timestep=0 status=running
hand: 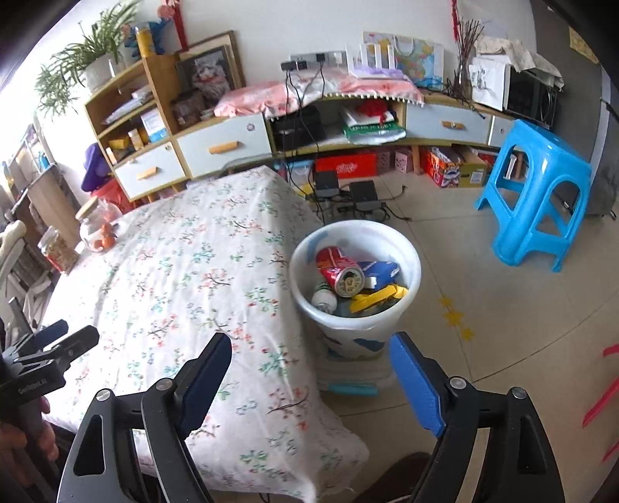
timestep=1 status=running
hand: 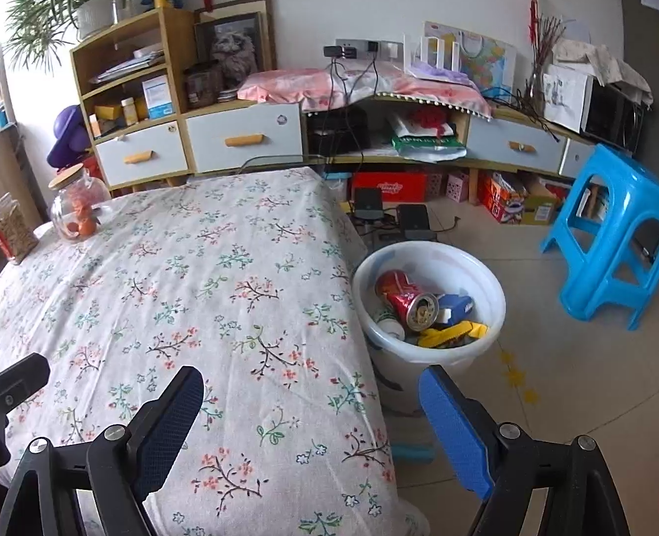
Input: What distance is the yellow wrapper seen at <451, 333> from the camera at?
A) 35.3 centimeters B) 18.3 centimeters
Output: A)
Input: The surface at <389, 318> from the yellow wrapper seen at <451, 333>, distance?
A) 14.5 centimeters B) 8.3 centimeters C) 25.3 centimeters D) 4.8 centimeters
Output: B)
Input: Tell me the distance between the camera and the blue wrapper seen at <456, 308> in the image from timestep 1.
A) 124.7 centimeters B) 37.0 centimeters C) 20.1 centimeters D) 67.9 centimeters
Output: B)
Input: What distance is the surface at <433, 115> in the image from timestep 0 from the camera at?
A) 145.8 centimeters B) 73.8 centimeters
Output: B)
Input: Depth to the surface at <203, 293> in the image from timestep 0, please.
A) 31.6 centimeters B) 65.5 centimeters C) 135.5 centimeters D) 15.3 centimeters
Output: A)
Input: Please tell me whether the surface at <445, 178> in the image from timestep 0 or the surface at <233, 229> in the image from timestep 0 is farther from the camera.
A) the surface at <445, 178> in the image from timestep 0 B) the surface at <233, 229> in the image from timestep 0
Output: A)
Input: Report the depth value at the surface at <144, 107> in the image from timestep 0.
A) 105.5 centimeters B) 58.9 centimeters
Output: B)
